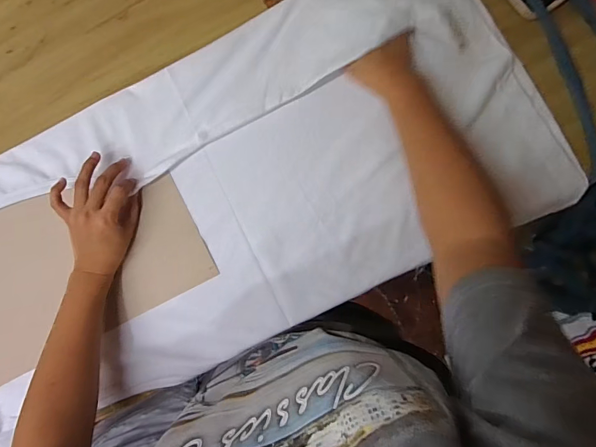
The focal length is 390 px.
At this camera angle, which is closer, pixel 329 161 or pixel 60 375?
pixel 60 375

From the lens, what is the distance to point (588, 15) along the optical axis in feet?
1.542

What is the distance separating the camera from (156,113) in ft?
1.448

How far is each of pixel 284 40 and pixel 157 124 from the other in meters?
0.177

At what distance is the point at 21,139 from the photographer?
0.456 metres

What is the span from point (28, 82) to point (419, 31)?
0.473 meters

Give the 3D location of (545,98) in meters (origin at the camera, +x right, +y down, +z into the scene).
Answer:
(0.270, -0.140, 0.469)

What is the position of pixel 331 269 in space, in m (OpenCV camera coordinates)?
(0.035, 0.052, 0.454)

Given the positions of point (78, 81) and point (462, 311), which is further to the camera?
point (78, 81)

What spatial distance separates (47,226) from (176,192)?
0.190 meters

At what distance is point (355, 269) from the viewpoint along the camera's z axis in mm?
456

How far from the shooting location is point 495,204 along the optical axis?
0.381 meters

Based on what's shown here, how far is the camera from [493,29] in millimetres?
466

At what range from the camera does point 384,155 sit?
45.5 centimetres

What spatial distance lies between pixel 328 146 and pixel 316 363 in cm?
25.3

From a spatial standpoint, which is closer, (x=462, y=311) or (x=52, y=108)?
(x=462, y=311)

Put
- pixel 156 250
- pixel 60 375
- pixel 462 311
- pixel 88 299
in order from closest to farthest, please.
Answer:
1. pixel 462 311
2. pixel 60 375
3. pixel 88 299
4. pixel 156 250

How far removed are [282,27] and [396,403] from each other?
15.74 inches

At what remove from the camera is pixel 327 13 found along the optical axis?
0.436 m

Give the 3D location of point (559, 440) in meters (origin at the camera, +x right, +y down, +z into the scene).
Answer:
(0.120, 0.101, 0.202)

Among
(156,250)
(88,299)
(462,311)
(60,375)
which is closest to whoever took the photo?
(462,311)

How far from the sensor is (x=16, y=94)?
1.475 feet

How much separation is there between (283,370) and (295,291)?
15.0cm
